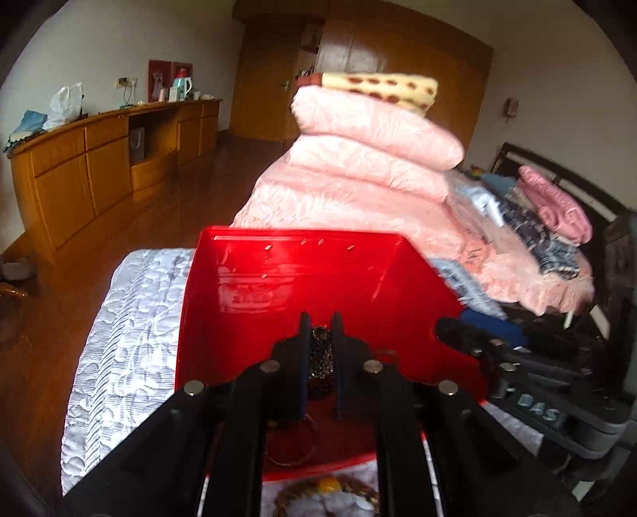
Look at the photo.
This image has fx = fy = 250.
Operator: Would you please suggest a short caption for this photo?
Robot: Robot gripper over a bin in a bedroom
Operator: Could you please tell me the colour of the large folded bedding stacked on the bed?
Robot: Light pink
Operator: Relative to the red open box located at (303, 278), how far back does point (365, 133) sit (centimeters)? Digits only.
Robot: 43.9
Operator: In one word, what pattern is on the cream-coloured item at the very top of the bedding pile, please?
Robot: Spotted
